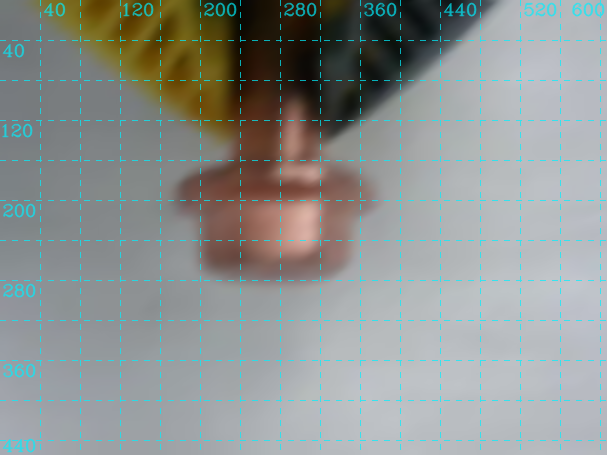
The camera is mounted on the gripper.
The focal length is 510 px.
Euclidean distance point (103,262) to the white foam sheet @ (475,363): 13 centimetres
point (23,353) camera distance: 18 centimetres
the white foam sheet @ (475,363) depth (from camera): 15 centimetres
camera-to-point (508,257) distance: 16 centimetres
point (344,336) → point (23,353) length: 11 centimetres
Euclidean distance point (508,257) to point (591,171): 4 centimetres
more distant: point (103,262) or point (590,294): point (103,262)
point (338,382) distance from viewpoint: 16 centimetres
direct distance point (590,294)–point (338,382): 8 centimetres
